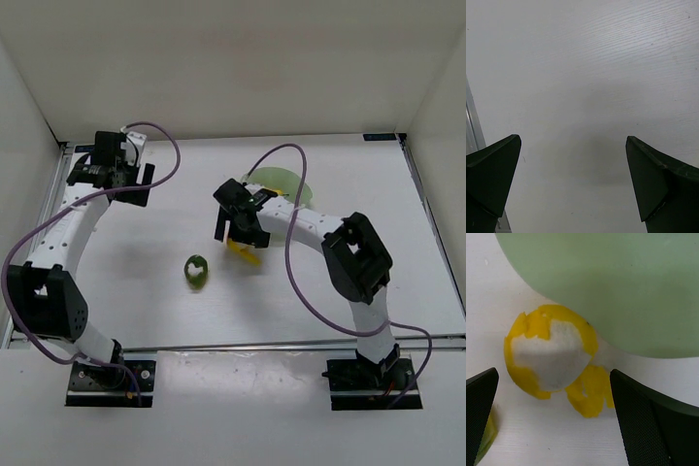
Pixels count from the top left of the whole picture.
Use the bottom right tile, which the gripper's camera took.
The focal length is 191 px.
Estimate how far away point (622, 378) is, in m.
0.12
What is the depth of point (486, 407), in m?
0.13
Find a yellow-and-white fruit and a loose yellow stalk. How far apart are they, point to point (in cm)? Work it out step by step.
Yellow-and-white fruit: at (549, 352), depth ≈ 11.7 cm
Loose yellow stalk: at (589, 397), depth ≈ 17.6 cm
Difference in the image plane ≈ 5.4 cm
Depth difference = 17.6 - 11.7 = 5.9 cm
Distance = √(difference in the image plane² + depth difference²) = √(5.4² + 5.9²) = 8.0 cm
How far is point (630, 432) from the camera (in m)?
0.11
